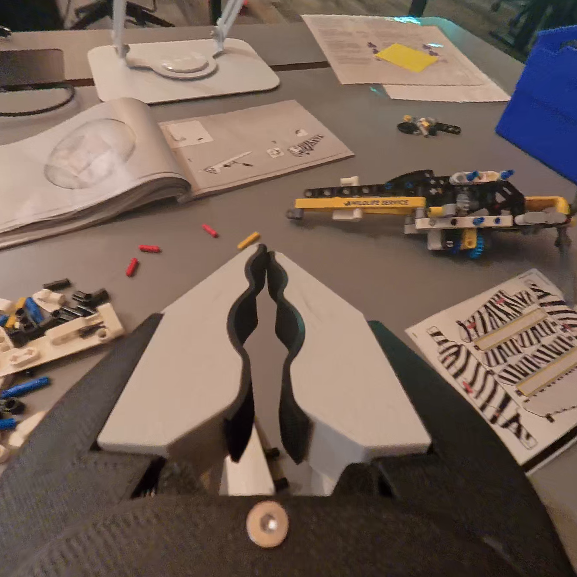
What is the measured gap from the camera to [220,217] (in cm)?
30.5

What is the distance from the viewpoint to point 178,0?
2.589 m

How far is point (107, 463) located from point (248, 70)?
1.718ft

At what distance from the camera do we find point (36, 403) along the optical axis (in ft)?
0.648

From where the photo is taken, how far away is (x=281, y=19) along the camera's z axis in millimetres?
2605

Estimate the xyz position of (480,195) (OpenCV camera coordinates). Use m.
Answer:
(0.150, -0.074, 0.282)

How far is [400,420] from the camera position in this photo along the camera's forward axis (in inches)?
2.77

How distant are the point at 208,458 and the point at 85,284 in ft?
0.742

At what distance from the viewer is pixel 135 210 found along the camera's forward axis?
0.299 meters

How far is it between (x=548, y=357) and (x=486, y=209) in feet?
0.414

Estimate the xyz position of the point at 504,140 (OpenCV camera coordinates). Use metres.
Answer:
(0.261, -0.180, 0.435)

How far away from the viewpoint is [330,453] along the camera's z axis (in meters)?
0.070

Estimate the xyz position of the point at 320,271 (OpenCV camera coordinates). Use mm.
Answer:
(25, -14, 282)

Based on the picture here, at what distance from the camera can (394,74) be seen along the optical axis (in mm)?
518

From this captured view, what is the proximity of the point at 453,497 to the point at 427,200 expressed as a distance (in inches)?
10.19

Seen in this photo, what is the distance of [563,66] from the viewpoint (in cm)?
35.6

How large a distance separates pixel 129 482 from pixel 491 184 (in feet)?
0.981
